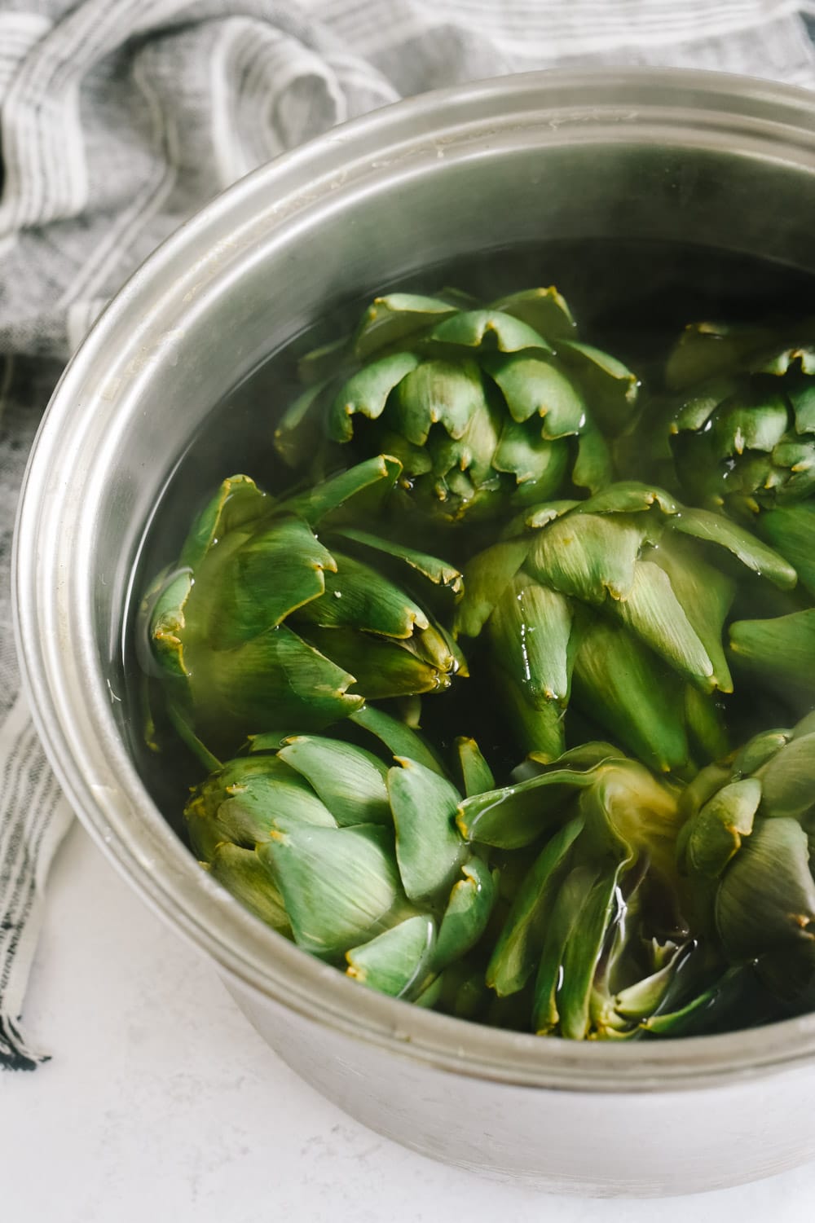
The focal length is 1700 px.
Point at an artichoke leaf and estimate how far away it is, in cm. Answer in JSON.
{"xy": [530, 915], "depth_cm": 42.6}
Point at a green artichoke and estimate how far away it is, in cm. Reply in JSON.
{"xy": [466, 402], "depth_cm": 48.2}
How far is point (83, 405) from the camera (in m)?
0.470
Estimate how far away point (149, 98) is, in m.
0.614
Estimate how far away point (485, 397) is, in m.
0.489
